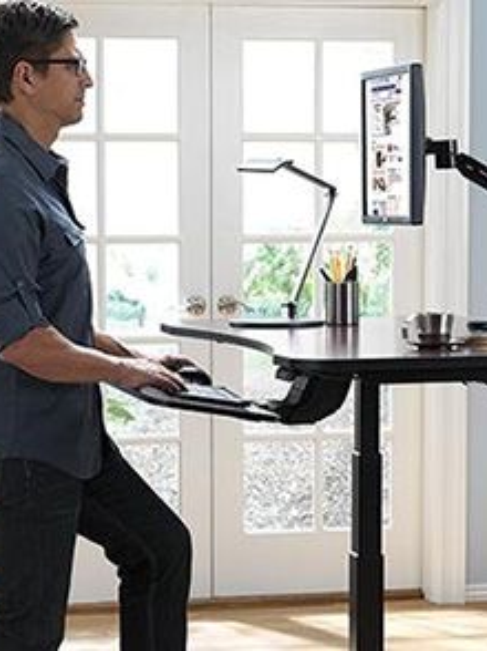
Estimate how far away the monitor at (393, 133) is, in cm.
375.8
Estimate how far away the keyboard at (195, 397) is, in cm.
320.5
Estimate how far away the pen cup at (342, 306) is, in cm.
408.6
